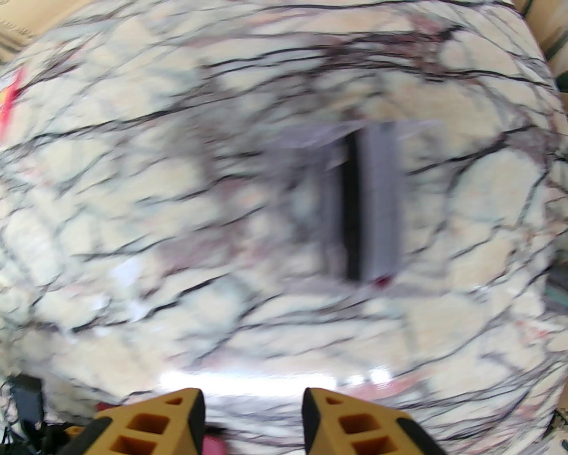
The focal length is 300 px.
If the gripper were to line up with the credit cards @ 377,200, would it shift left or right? right
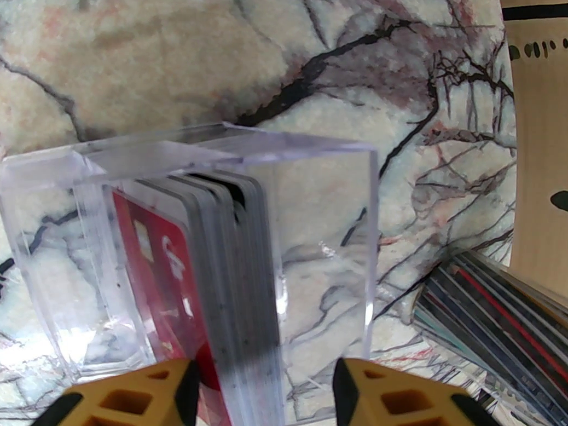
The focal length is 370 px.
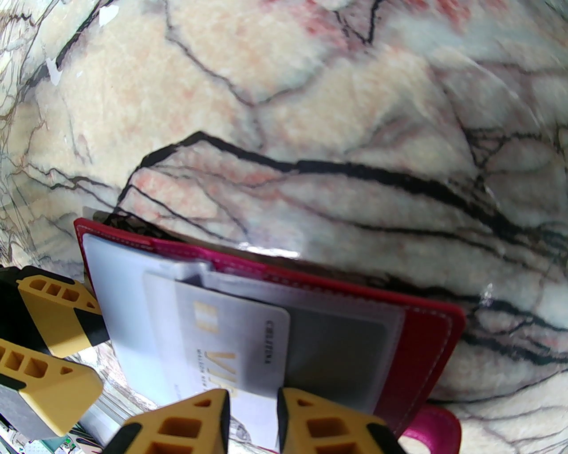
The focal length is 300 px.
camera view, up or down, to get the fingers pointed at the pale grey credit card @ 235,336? up
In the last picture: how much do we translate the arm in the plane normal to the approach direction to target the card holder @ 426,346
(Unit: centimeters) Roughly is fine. 4 cm right, then 3 cm up
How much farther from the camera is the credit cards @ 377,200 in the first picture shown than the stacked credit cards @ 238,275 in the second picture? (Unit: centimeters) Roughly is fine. 6 cm
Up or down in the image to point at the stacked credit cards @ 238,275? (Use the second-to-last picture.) up
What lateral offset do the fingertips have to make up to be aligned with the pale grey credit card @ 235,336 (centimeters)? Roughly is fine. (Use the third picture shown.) 1 cm left
